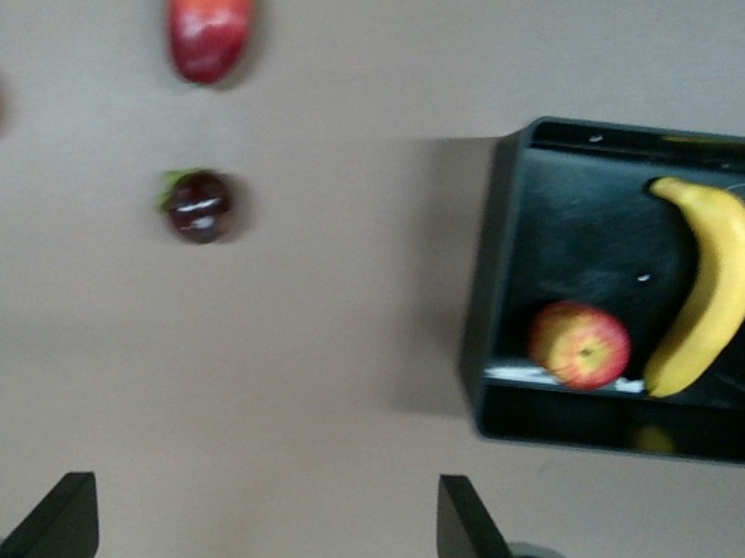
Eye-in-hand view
Seen from the camera, in which direction would pushing the red apple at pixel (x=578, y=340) sideways first bring it nearer to the small dark fruit at pixel (x=197, y=205): left or right? Answer: Left
An arrow in the image starts at the small dark fruit at pixel (x=197, y=205) and ends at the red apple. Ignoring vertical movement, which way does it point, left or right? Answer: Right
